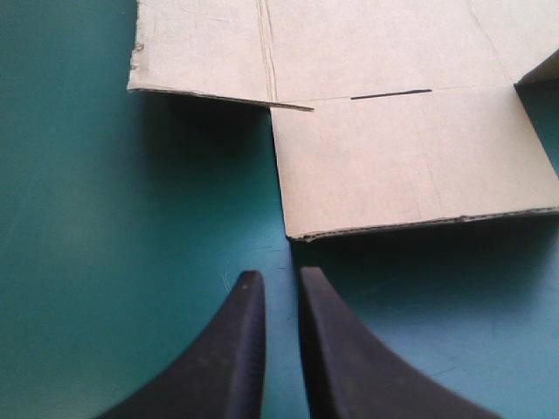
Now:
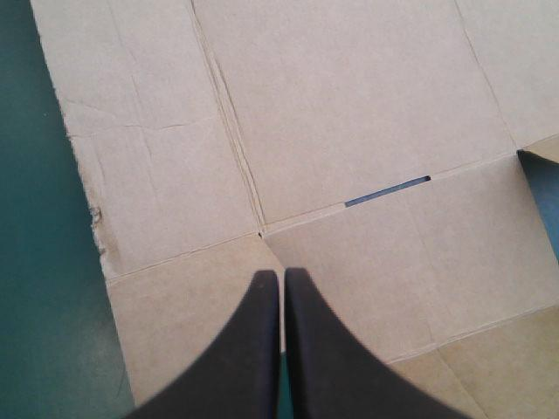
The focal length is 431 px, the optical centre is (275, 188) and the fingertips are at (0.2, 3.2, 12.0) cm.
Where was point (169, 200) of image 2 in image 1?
[200, 56]
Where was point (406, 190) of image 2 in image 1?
[408, 96]
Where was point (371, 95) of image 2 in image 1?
[387, 35]
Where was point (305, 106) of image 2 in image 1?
[329, 34]
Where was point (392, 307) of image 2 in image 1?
[382, 180]
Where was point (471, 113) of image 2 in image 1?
[472, 55]
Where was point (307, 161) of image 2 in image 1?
[323, 67]
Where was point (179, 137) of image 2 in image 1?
[221, 27]
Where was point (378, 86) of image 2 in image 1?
[393, 30]
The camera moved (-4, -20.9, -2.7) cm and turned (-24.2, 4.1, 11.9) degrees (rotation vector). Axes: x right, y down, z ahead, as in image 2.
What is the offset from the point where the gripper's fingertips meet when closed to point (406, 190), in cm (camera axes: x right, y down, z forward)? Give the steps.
Same point in image 1: (408, 96)
Lens distortion: small
Corrected for the turn = (408, 96) rotated by (24.2, -4.1, -11.9) degrees = (353, -153)
Disparity in y = -153 - 190 = -343 px
Pixels from centre = -153 - 188 = -341 px
Depth = (focal length * move down - pixels from centre * move ahead) / disparity = (431 * (-20.9) - (-341) * (-2.7)) / (-343) = (-9007.9 - 920.7) / (-343) = -9928.6 / (-343) = 28.9 cm
Right of the camera = (x - centre x) * depth / focal length = (406 - 275) * 28.9 / 431 = 8.8 cm
Down from the camera = (y - centre y) * depth / focal length = (190 - 188) * 28.9 / 431 = 0.1 cm
From the fingertips = (right, down, depth) - fingertips = (8.8, 0.1, 28.9) - (0.2, 3.2, 12.0) = (8.6, -3.1, 16.9) cm
If I closed now, would that point be between the fingertips? no
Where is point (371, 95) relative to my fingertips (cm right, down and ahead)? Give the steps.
Same point in image 1: (387, 35)
Lens distortion: small
Corrected for the turn = (387, 35) rotated by (24.2, -4.1, -11.9) degrees = (318, -244)
Disparity in y = -244 - 95 = -339 px
Pixels from centre = -244 - 188 = -432 px
Depth = (focal length * move down - pixels from centre * move ahead) / disparity = (431 * (-20.9) - (-432) * (-2.7)) / (-339) = (-9007.9 - 1166.4) / (-339) = -10174.3 / (-339) = 30.0 cm
Right of the camera = (x - centre x) * depth / focal length = (371 - 275) * 30.0 / 431 = 6.7 cm
Down from the camera = (y - centre y) * depth / focal length = (95 - 188) * 30.0 / 431 = -6.5 cm
From the fingertips = (right, down, depth) - fingertips = (6.7, -6.5, 30.0) - (0.2, 3.2, 12.0) = (6.5, -9.7, 18.0) cm
If I closed now, would that point be between the fingertips? no
